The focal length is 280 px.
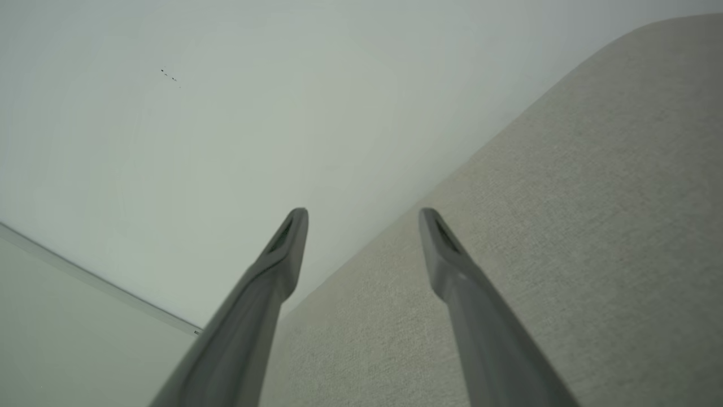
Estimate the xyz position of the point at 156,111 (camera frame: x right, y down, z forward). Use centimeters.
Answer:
(-45.0, -19.7, 59.4)

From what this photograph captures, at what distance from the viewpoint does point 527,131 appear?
345 millimetres

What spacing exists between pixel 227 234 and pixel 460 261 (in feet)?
2.573

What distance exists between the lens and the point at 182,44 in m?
0.523

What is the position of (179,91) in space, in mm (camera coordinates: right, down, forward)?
(-379, -231, 569)

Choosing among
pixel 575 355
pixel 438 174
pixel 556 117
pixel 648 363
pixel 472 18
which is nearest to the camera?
pixel 648 363

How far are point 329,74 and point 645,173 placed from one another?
48.9 centimetres

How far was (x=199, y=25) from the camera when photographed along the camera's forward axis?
0.504m

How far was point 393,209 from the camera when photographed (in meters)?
0.671

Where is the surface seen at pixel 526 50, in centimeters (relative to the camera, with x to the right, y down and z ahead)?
(30.0, -27.2, 48.7)

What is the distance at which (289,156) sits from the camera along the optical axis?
0.625m

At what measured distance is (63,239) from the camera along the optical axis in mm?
817

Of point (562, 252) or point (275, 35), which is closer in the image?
point (562, 252)

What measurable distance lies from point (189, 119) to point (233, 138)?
10.2cm

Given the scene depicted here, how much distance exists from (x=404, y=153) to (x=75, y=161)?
82.9cm

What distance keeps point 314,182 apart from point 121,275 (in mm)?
768

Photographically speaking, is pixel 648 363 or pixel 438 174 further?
pixel 438 174

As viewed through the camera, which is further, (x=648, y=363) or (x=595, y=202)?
(x=595, y=202)

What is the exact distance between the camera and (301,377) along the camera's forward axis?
38.9 cm

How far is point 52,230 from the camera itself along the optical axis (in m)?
0.801

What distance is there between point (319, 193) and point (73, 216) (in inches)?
29.41

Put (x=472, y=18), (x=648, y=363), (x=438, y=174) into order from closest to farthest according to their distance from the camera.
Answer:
(x=648, y=363) < (x=472, y=18) < (x=438, y=174)

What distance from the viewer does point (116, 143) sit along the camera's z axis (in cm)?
64.1
